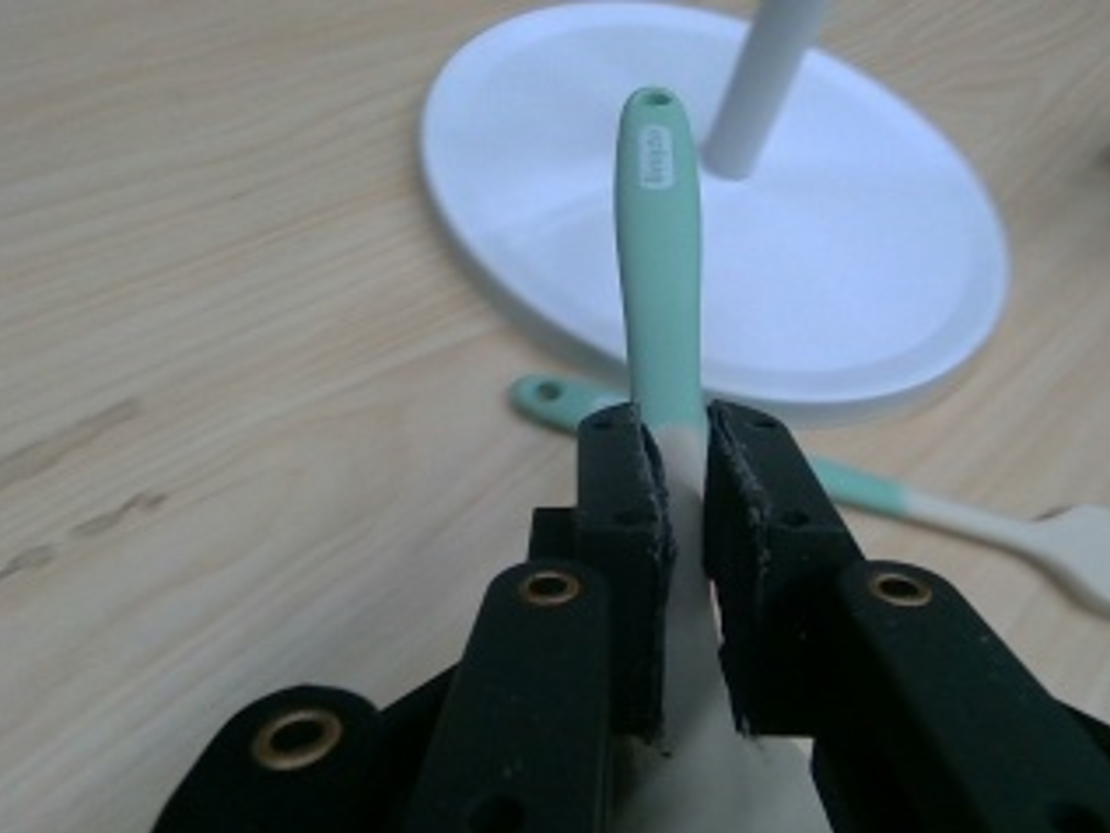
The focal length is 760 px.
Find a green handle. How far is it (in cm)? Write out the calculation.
Position in the image: (656, 197)
Opposite edges: (623, 260), (700, 258)
Size in pixels = √((700 - 623)² + (260 - 258)²) = 77 px
Physical size ≈ 1.1 cm
Distance = focal length · physical size / size in pixels = 760 · 1.1 / 77 = 10.9 cm
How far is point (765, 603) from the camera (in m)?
0.078
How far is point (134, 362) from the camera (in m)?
0.190
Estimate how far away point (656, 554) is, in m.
0.078
